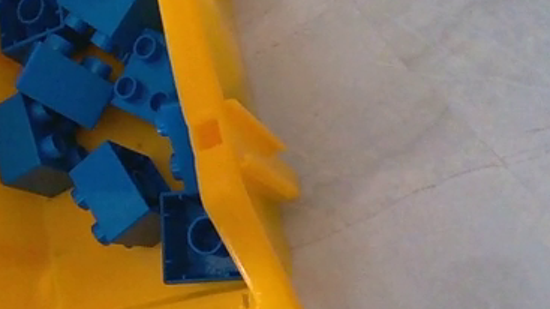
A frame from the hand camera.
Would a finger opening of 5.2 cm be too small for the square blue brick at <117, 183>?
nope
Which lateral direction should the square blue brick at <117, 183> be displaced in so that it is horizontally centred in the frame, the camera remaining stationary?
right
